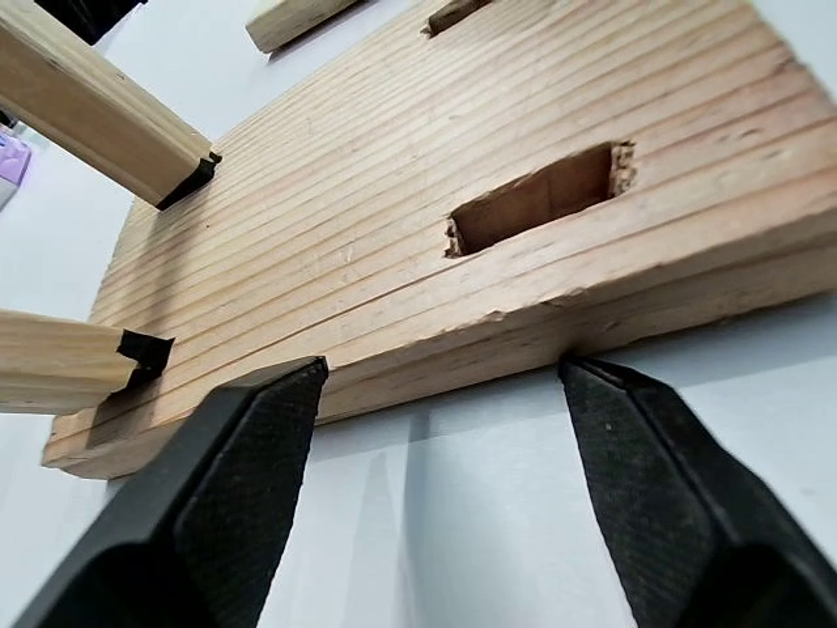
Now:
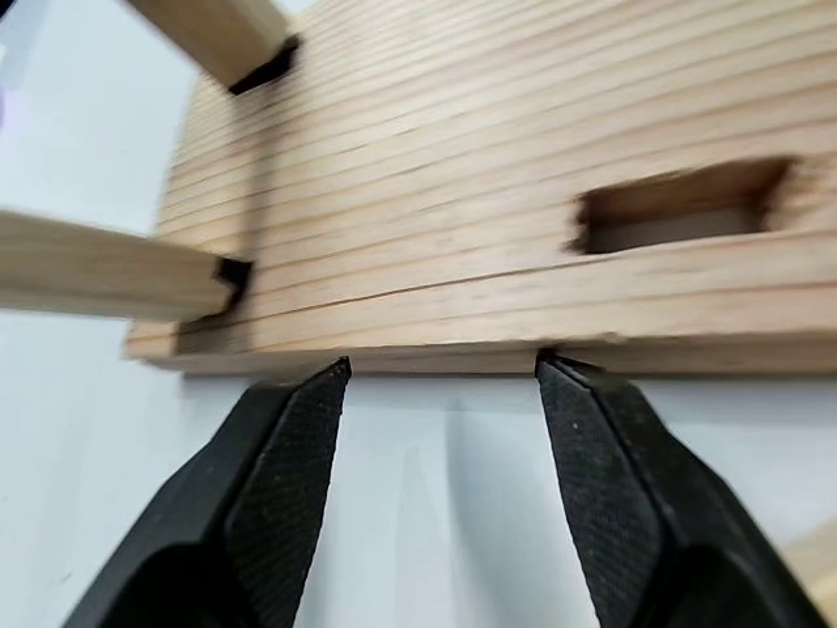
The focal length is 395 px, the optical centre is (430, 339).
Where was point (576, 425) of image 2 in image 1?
on the gripper
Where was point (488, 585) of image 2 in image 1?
out of view
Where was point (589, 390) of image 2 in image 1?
on the gripper
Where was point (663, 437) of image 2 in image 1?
on the gripper
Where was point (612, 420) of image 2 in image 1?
on the gripper
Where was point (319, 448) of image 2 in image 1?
on the gripper
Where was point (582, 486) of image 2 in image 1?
on the gripper
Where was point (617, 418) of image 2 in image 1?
on the gripper
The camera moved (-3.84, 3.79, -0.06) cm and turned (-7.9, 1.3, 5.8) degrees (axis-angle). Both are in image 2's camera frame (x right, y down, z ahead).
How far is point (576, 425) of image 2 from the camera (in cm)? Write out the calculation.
Match in image 1: it moves with the camera, so can't triangulate
Estimated depth ≈ 7.4 cm
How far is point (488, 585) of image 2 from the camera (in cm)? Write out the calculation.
Match in image 1: out of view, so can't triangulate
Estimated depth ≈ 10.2 cm
